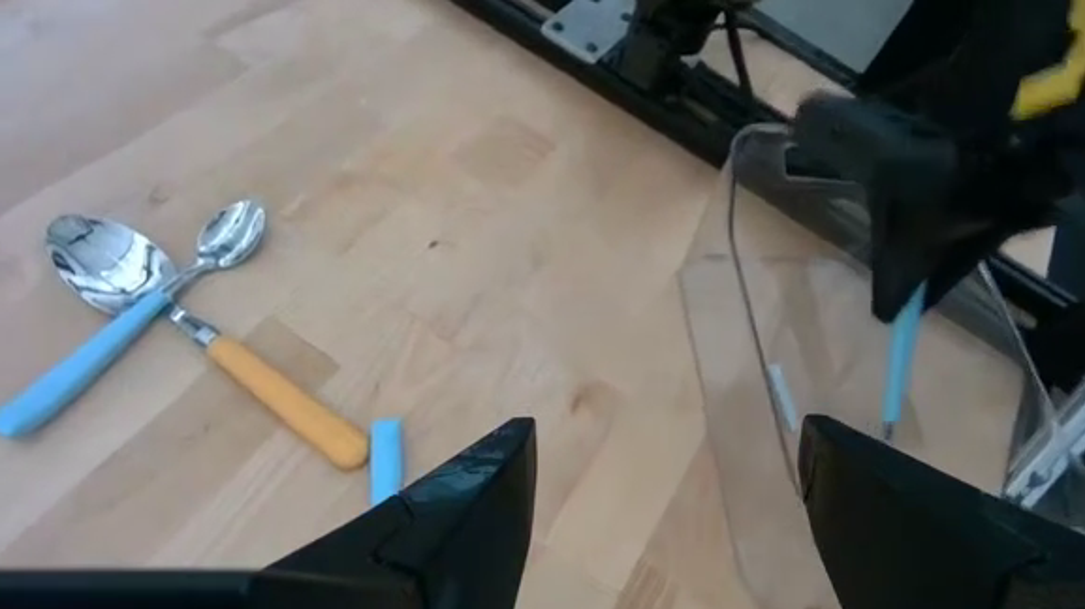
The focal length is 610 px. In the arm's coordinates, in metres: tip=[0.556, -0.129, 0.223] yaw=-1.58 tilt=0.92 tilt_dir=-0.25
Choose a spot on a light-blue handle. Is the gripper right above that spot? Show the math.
Light-blue handle: pixel (59, 386)
Going straight down, the gripper lands at: (492, 607)
Gap right in the image ≈ -0.207 m
Gap up in the image ≈ 0.084 m
Image right, in the arm's axes = (cos(yaw), sin(yaw)) = (cos(-1.58), sin(-1.58)) = (-0.009, -1.000)
Image up, in the arm's axes = (-sin(yaw), cos(yaw)) = (1.000, -0.009)
Move = gap right × image right + gap up × image up = -0.207 × (-0.009, -1.000) + 0.084 × (1.000, -0.009) = (0.086, 0.206) m
Target = tip + move = (0.556, -0.129) + (0.086, 0.206) = (0.642, 0.077) m
Length of the move = √(0.086² + 0.206²) = 0.223 m
Lined up (within 0.02 m)? 0.223 ≥ 0.02, so no
